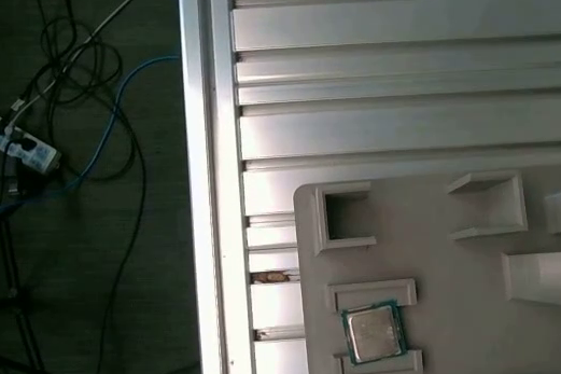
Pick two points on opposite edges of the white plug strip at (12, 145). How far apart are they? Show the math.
Physical span ≈ 7.2 cm
Opposite edges: (8, 154), (22, 131)
Span in pixels = √((22 − 8)² + (154 − 131)²) = 27 px
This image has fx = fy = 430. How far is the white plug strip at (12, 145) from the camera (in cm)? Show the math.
Depth = focal length × physical span ÷ span in pixels = 430 × 7.2 ÷ 27 = 114.7 cm
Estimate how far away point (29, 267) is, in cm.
113.5
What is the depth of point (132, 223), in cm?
114.7
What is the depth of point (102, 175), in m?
1.148
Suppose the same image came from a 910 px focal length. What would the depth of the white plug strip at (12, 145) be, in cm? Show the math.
Depth = focal length × physical span ÷ span in pixels = 910 × 7.2 ÷ 27 = 242.7 cm
